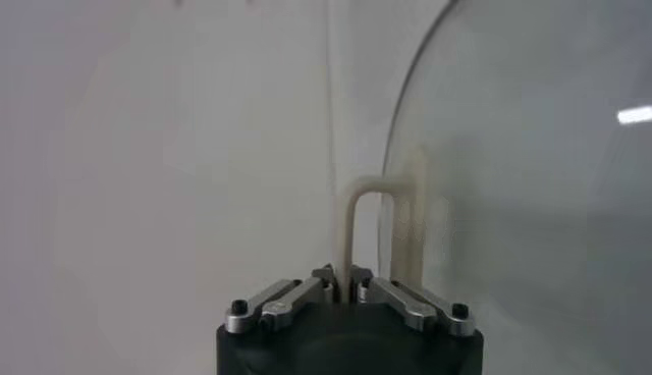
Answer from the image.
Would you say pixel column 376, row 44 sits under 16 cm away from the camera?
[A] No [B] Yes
A
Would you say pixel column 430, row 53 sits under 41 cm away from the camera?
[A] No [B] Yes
B
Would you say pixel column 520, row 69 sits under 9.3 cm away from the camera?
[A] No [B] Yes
A
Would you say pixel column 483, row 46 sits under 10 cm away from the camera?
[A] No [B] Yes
A
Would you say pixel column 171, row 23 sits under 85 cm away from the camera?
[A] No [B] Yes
B
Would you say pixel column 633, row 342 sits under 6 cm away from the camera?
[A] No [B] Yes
A
